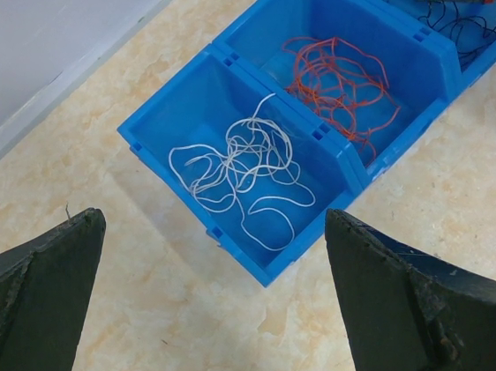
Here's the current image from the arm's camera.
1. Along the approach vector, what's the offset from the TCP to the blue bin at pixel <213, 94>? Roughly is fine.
32 cm
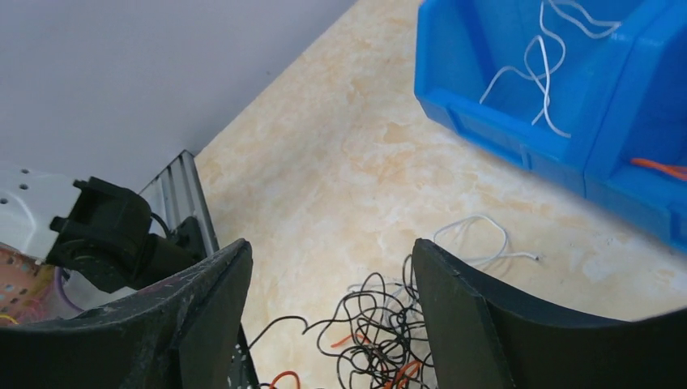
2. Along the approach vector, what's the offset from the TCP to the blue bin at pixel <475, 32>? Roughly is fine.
20 cm
